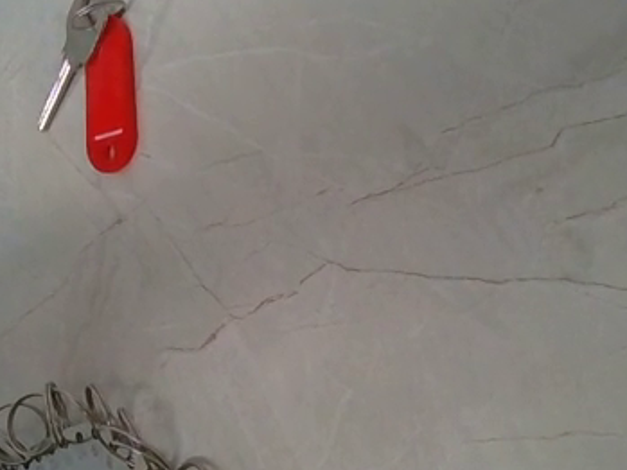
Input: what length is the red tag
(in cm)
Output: 4.7 centimetres
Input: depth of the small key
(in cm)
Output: 22.3 centimetres
